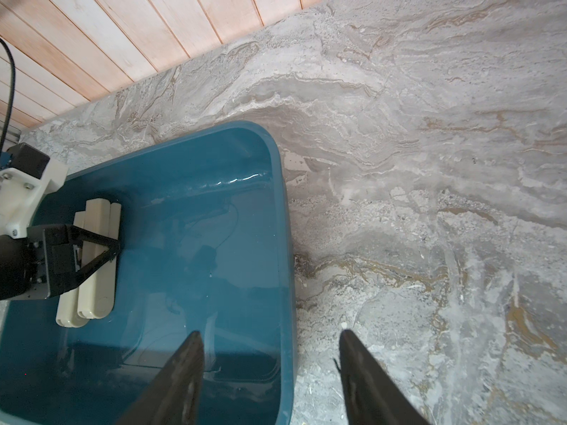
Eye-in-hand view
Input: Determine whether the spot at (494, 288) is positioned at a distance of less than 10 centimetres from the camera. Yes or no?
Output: No.
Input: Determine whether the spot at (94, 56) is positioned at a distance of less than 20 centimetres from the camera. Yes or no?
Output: No.
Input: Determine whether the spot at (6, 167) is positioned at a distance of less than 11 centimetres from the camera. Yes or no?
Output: No.
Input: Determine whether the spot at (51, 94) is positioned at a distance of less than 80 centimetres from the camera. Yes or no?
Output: Yes.
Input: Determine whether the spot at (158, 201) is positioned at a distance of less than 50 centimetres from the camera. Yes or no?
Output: Yes.
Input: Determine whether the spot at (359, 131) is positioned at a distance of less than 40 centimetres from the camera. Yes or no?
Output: Yes.
